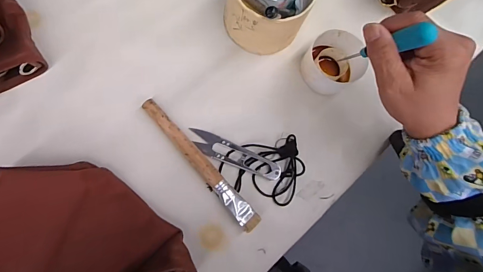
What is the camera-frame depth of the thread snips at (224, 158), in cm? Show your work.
Edges: (190, 130), (281, 169)
Actual span across the view ≈ 10.4 cm
Span in the image = √((281 − 190)² + (169 − 130)²) = 99 px
Focal length ≈ 320 px
Distance = focal length × actual span ÷ span in the image = 320 × 10.4 ÷ 99 = 33.6 cm
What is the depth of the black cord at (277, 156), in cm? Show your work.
Edges: (284, 137), (284, 206)
Actual span across the view ≈ 7.2 cm
Span in the image = 206 − 137 = 69 px
Distance = focal length × actual span ÷ span in the image = 320 × 7.2 ÷ 69 = 33.4 cm
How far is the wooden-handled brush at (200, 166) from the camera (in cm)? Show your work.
Edges: (143, 103), (254, 227)
Actual span across the view ≈ 16.8 cm
Span in the image = √((254 − 143)² + (227 − 103)²) = 166 px
Distance = focal length × actual span ÷ span in the image = 320 × 16.8 ÷ 166 = 32.4 cm
